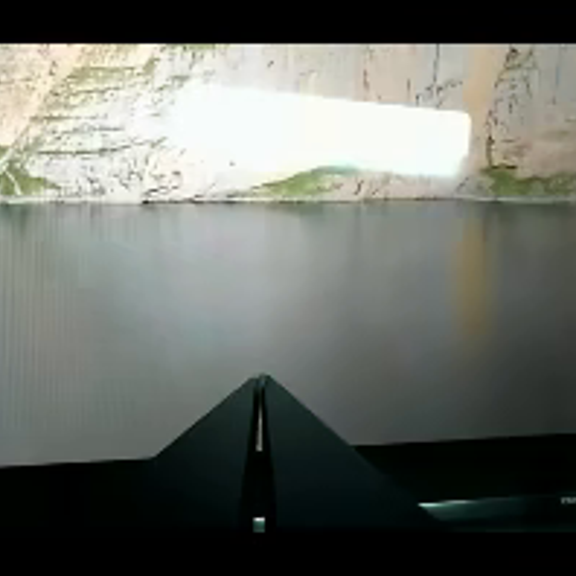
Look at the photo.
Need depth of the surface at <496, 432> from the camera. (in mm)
~468 mm.
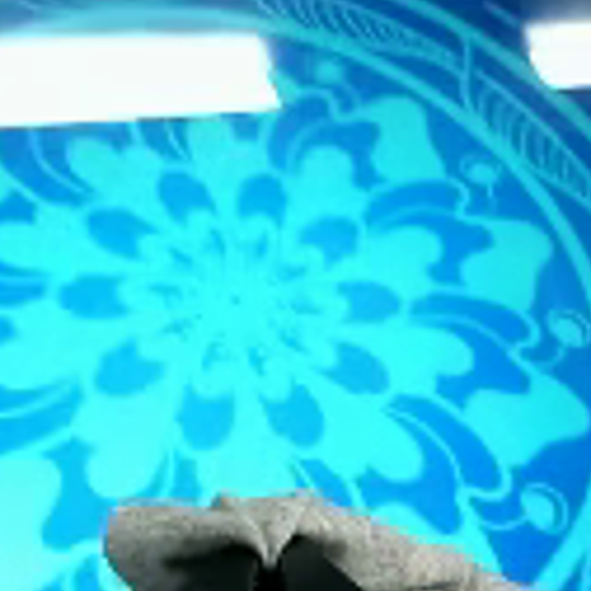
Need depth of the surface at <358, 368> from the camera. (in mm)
~769 mm.
